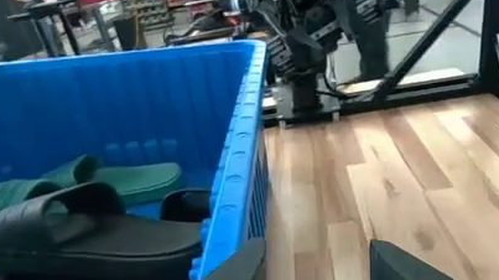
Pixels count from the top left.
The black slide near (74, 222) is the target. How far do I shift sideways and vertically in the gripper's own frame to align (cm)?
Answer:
left: 22.0 centimeters, then down: 10.9 centimeters
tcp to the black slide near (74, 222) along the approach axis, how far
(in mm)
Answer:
260 millimeters
